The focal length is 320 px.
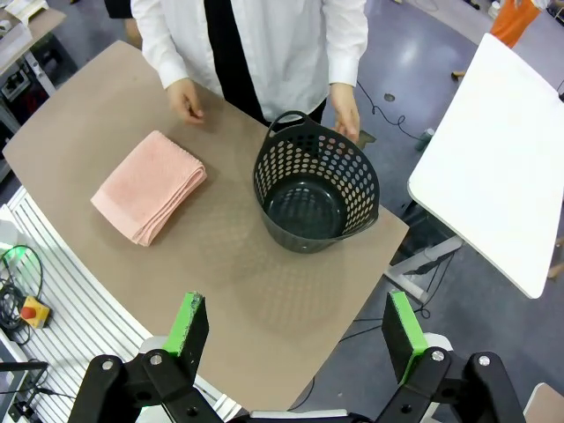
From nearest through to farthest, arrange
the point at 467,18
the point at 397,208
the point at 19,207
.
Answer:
the point at 19,207 < the point at 397,208 < the point at 467,18

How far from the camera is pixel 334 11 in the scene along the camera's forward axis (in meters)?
0.640

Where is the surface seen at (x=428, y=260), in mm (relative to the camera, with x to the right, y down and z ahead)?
(616, 181, 1252)

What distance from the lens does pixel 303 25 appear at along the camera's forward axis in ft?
2.138

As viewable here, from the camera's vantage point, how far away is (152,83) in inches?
35.03

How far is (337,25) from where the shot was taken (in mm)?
664

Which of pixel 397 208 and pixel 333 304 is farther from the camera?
pixel 397 208

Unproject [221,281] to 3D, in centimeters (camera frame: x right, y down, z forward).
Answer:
(-14.2, 14.6, 71.3)

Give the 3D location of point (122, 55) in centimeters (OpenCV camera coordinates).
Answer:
(-57.3, -57.7, 92.9)

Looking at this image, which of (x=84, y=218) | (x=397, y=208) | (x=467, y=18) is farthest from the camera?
(x=467, y=18)

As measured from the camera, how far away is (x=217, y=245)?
0.741 m

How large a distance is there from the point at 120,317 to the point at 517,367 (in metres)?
2.243

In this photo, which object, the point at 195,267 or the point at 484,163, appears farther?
the point at 484,163

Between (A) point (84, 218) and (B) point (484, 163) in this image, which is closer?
(A) point (84, 218)

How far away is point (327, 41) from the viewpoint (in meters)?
0.711

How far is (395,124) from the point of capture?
199.5cm

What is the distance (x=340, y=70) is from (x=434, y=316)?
146.4cm

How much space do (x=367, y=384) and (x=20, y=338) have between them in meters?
1.564

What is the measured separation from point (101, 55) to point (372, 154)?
1568 mm

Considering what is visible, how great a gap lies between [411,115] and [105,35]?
2.596m

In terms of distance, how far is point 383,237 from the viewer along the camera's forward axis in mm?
780

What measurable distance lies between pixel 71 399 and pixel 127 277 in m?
0.473

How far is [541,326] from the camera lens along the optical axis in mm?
1616
